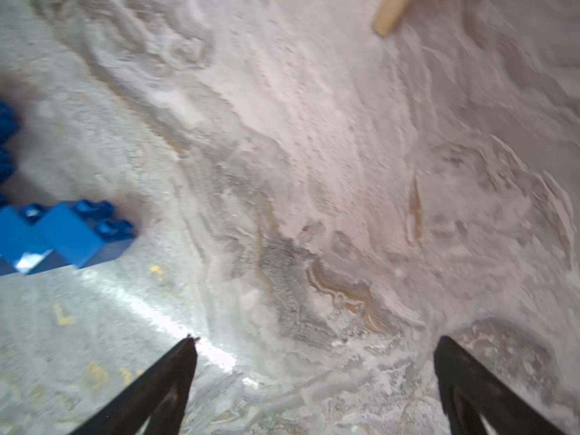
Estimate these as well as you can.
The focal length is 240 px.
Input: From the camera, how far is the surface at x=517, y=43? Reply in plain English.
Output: Somewhere near 7.3 in.
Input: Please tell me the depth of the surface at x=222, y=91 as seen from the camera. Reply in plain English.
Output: The camera is 7.0 in from the surface at x=222, y=91.
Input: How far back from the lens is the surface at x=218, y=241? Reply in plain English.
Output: Approximately 7.1 in.
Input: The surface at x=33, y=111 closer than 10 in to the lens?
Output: Yes.
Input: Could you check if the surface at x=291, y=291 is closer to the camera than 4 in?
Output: No.
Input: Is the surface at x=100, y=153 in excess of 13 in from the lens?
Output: No.
